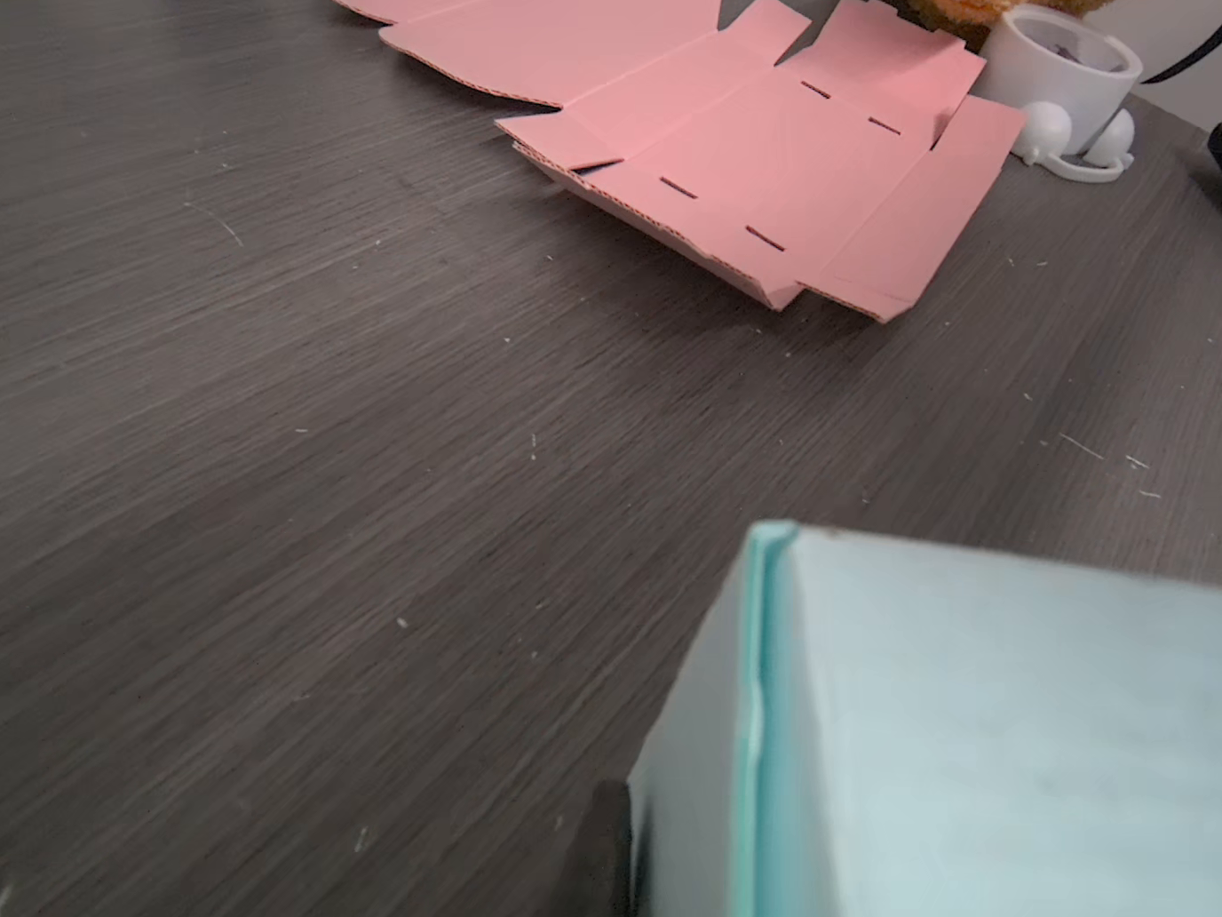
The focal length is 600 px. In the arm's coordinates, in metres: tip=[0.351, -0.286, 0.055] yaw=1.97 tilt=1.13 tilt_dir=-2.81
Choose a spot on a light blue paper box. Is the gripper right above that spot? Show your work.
Light blue paper box: at (1017, 798)
Spot straight below the gripper: (623, 860)
Offset right in the picture ~ 0.017 m
Offset up in the picture ~ -0.008 m (measured parallel to the ground, though from here the point appears above the landing spot)
Picture right, in the arm's axes = (cos(yaw), sin(yaw)) = (cos(1.97), sin(1.97)) = (-0.389, 0.921)
Picture up, in the arm's axes = (-sin(yaw), cos(yaw)) = (-0.921, -0.389)
Move = offset right * picture right + offset up * picture up = 0.017 * (-0.389, 0.921) + (-0.008) * (-0.921, -0.389) = (0.001, 0.019) m
Goal = tip + move = (0.351, -0.286) + (0.001, 0.019) = (0.352, -0.267) m
Length of the move = sqrt(0.001**2 + 0.019**2) = 0.019 m
Lined up (within 0.02 m)? 0.019 < 0.02, so yes
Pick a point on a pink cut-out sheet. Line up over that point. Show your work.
Pink cut-out sheet: at (809, 172)
Spot straight below the gripper: (623, 860)
Offset right in the picture ~ 0.082 m
Offset up in the picture ~ 0.268 m
Picture right, in the arm's axes = (cos(yaw), sin(yaw)) = (cos(1.97), sin(1.97)) = (-0.389, 0.921)
Picture up, in the arm's axes = (-sin(yaw), cos(yaw)) = (-0.921, -0.389)
Move = offset right * picture right + offset up * picture up = 0.082 * (-0.389, 0.921) + 0.268 * (-0.921, -0.389) = (-0.279, -0.029) m
Goal = tip + move = (0.351, -0.286) + (-0.279, -0.029) = (0.072, -0.315) m
Length of the move = sqrt((-0.279)**2 + (-0.029)**2) = 0.281 m
Lined up before the move (within 0.02 m)? 0.281 >= 0.02, so no
